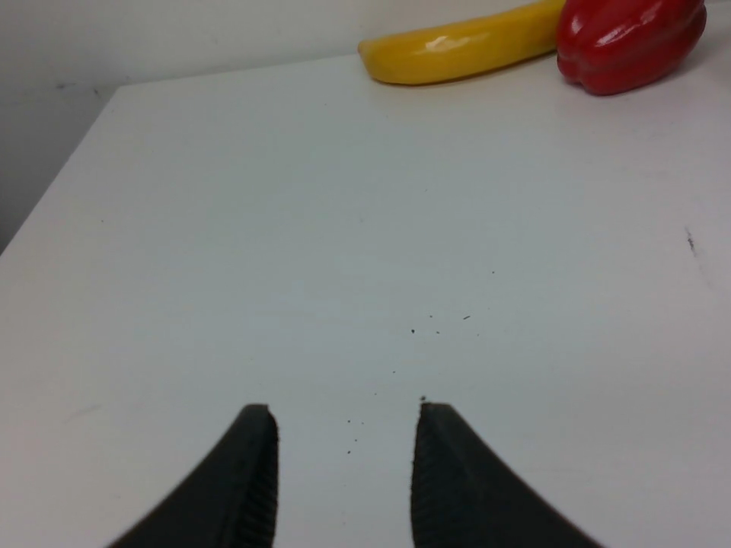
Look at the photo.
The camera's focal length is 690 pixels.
Can you tell how far the point at (707,112) is from the camera? No need to be exact. 0.41 m.
Can you tell how far the point at (20,33) is from the camera? No need to be exact. 0.54 m.
Can you tell how far the point at (449,363) is from the camera? No need to be exact. 0.30 m.
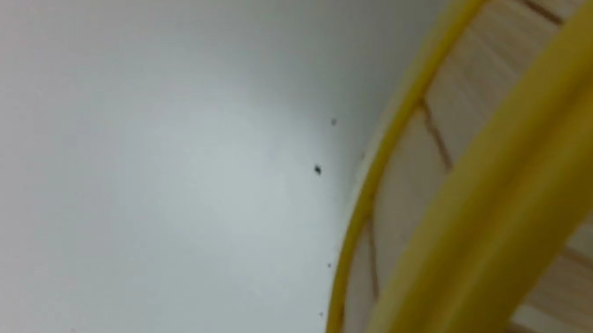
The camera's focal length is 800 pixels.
Can you tell how far the point at (271,7) is from the camera? No need to be exact. 0.17 m.
Can you tell how far the point at (308,234) is from the camera? No need to be exact. 0.19 m.
Can you tell how far the point at (21,248) is from the camera? No need to be exact. 0.19 m.
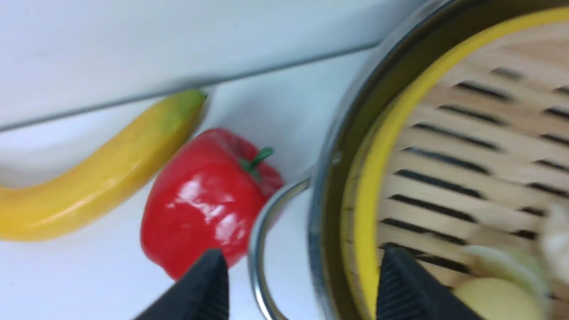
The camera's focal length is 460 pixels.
Can you tell how far the point at (260,56) is from the camera? No need to be exact. 0.29 m.
Can you tell how far the point at (438,263) is from the camera? No need to be exact. 0.26 m.
Can you tell how far the point at (458,30) is from the camera? No need to be exact. 0.24 m.
